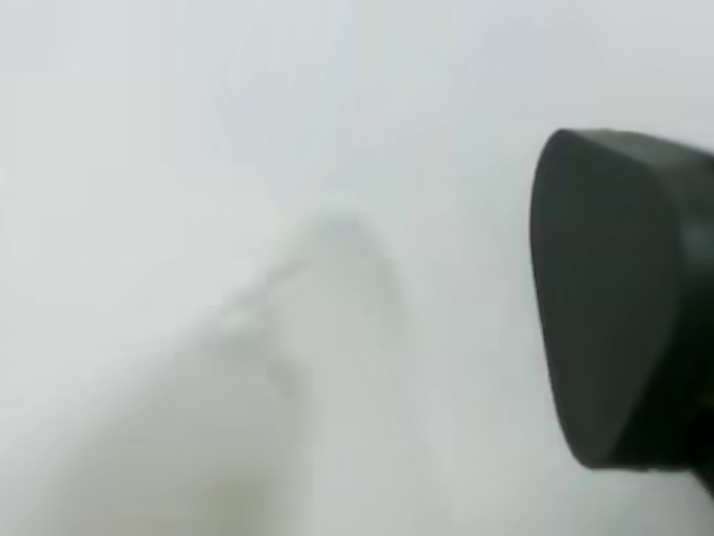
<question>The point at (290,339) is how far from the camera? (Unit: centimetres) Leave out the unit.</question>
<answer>16.2</answer>
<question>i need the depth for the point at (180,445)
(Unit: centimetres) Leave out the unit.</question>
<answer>15.3</answer>
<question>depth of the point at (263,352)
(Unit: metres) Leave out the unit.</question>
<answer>0.161</answer>
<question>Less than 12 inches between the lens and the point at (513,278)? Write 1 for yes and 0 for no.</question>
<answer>1</answer>
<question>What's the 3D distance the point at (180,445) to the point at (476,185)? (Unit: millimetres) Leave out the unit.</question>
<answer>82</answer>
